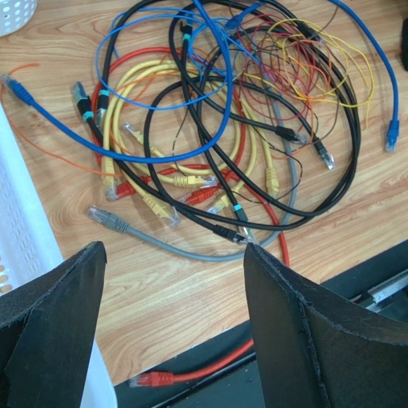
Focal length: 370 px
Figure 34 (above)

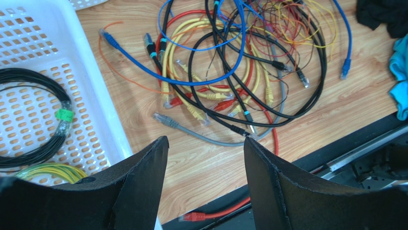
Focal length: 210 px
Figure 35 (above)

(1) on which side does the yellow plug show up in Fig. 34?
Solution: right
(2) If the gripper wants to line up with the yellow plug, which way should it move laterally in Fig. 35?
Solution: right
